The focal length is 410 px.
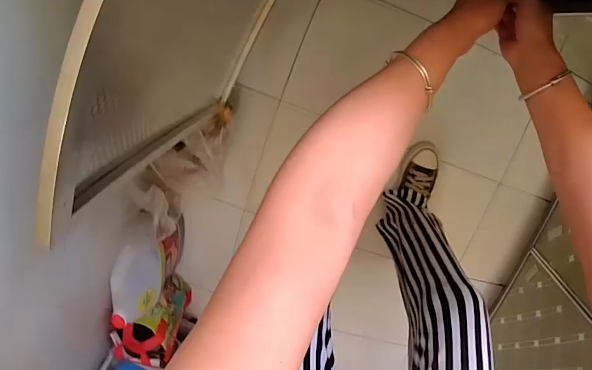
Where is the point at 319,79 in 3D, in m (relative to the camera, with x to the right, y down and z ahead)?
(0.049, -0.241, 0.910)

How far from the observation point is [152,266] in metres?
0.878

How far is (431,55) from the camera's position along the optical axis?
0.326 metres

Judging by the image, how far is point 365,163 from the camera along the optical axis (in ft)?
0.940

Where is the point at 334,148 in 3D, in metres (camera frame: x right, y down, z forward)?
(0.027, -0.025, 0.277)

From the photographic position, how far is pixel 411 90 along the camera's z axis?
31.4 centimetres

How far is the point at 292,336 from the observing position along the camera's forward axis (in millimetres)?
208

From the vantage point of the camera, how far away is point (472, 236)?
38.38 inches

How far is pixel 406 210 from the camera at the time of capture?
846mm

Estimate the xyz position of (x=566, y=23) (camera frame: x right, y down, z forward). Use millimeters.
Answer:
(628, -390, 752)

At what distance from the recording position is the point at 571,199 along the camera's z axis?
0.288 m

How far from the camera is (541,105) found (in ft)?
1.076
